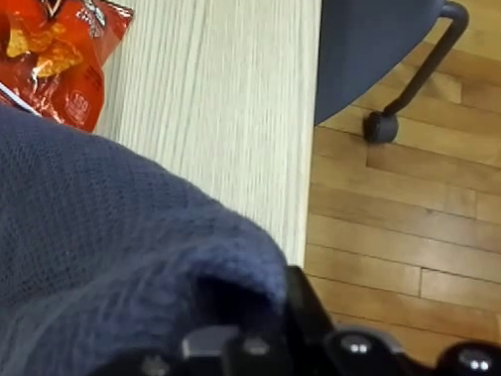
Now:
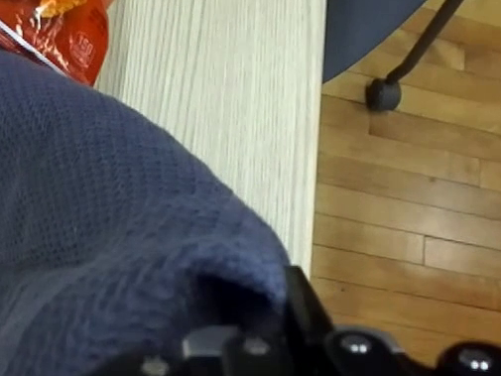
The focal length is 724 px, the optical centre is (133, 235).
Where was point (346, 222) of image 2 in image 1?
[343, 254]
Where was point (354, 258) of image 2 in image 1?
[350, 290]
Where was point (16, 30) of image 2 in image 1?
[13, 90]
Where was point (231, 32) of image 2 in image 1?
[224, 86]
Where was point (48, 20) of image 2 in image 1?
[44, 80]
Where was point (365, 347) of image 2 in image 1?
on the gripper
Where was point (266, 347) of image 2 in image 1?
on the gripper
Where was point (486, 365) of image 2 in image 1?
on the gripper
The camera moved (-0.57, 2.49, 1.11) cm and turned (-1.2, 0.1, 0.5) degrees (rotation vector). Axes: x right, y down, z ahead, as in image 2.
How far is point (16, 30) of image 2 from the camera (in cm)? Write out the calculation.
Same point in image 1: (13, 90)
Lens distortion: small
Without the rotation = (13, 90) rotated by (1.2, -0.1, -0.5) degrees = (10, 75)
Parallax in y = 75 - 30 = 45 px
Pixels from centre = 75 - 235 = -160 px
Depth = (focal length × move down - pixels from centre × move ahead) / parallax = (724 × 2.49 - (-160) × 1.11) / 45 = (1802.76 - (-177.6)) / 45 = 1980.36 / 45 = 44.0 cm
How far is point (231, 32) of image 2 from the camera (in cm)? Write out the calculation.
Same point in image 1: (224, 86)
Lens distortion: small
Without the rotation = (224, 86) rotated by (1.2, -0.1, -0.5) degrees = (222, 69)
Parallax in y = 69 - 32 = 37 px
Pixels from centre = 69 - 235 = -166 px
Depth = (focal length × move down - pixels from centre × move ahead) / parallax = (724 × 2.49 - (-166) × 1.11) / 37 = (1802.76 - (-184.26)) / 37 = 1987.02 / 37 = 53.7 cm
